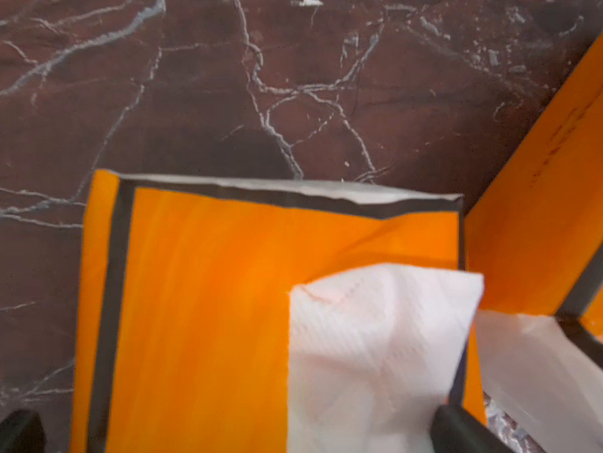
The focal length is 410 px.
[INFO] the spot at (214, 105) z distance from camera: 162 millimeters
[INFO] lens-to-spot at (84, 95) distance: 150 millimeters
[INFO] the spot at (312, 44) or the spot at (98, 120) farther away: the spot at (312, 44)
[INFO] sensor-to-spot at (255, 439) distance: 81 millimeters
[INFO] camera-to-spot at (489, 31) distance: 195 millimeters
